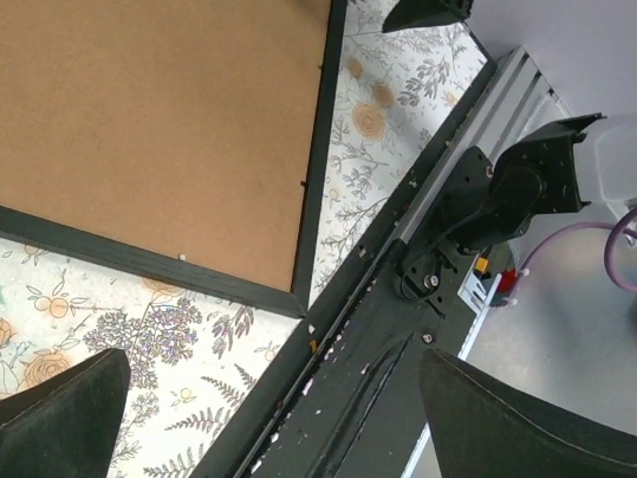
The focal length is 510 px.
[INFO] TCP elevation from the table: 21.9cm
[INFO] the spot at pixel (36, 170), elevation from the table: 0.0cm
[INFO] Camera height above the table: 35.1cm
